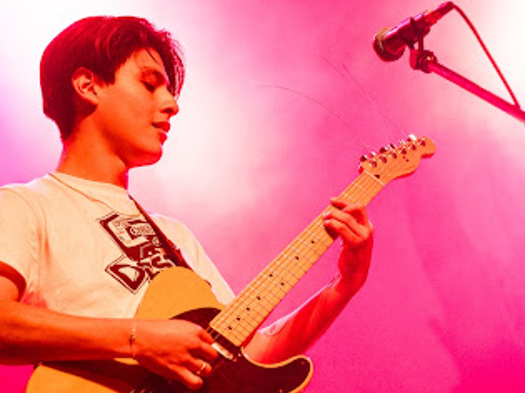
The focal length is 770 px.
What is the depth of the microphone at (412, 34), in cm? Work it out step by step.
Edges: (372, 46), (454, 8)
True span across the line of sight ≈ 28.5 cm
Apparent span = √((454 - 372)² + (46 - 8)²) = 90 px
Depth = focal length · true span / apparent span = 770 · 28.5 / 90 = 243.8 cm
